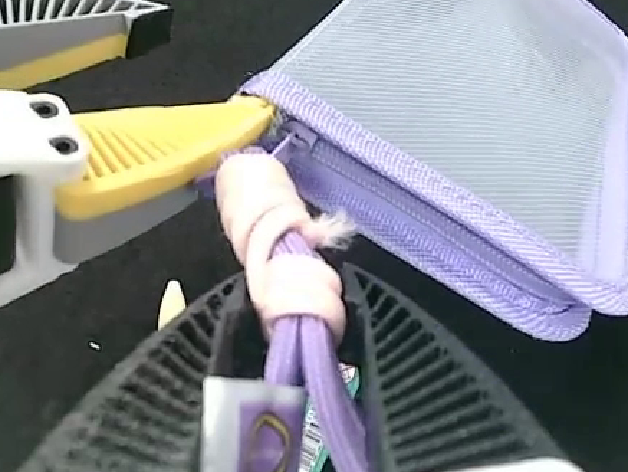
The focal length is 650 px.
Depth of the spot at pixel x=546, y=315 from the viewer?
20.8 cm.
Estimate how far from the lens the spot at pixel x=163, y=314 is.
25.7 cm.
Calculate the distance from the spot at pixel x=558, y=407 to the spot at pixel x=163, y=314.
15.3 cm.
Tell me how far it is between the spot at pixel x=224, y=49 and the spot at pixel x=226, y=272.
12.2 cm.
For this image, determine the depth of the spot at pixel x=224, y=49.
32.3 cm.
